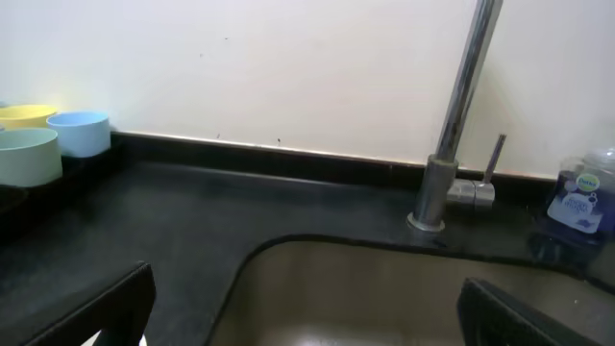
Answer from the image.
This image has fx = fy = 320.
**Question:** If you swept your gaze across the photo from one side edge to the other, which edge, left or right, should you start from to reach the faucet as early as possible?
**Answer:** right

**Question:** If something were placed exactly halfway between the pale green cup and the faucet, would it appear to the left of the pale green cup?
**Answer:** no

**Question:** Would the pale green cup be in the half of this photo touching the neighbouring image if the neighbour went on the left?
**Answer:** yes

